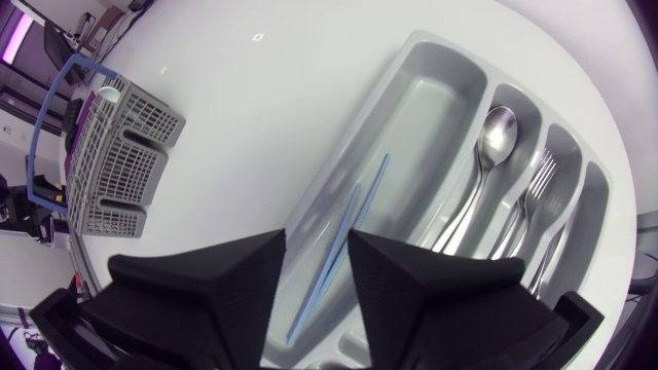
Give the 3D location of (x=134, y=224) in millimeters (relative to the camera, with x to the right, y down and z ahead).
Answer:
(-277, 77, 263)

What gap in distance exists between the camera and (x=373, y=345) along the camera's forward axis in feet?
0.28

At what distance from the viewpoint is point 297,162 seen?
0.24m

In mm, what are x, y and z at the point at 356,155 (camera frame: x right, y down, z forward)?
(32, -15, 201)

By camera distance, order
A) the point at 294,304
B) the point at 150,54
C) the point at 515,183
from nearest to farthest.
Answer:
the point at 515,183
the point at 294,304
the point at 150,54

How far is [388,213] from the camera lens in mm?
206

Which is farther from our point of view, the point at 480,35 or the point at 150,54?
the point at 150,54

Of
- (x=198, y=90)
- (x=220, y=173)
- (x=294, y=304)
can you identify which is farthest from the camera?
(x=198, y=90)

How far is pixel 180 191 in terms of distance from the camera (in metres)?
0.28

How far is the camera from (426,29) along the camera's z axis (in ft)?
0.79

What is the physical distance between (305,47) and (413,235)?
0.852 feet

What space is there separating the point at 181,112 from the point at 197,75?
0.07m

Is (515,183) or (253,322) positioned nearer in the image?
(253,322)

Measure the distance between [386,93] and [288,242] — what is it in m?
0.15

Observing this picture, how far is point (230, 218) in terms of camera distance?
9.78 inches

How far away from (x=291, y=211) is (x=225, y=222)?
83 mm

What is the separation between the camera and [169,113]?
0.27 m

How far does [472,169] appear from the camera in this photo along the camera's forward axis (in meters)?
0.19

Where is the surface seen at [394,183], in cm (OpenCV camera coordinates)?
(7.0, 0.9, 21.1)

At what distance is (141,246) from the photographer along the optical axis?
0.926 ft

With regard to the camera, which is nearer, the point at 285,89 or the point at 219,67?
the point at 285,89

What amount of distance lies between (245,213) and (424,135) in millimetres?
204

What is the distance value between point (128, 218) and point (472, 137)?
41.7cm
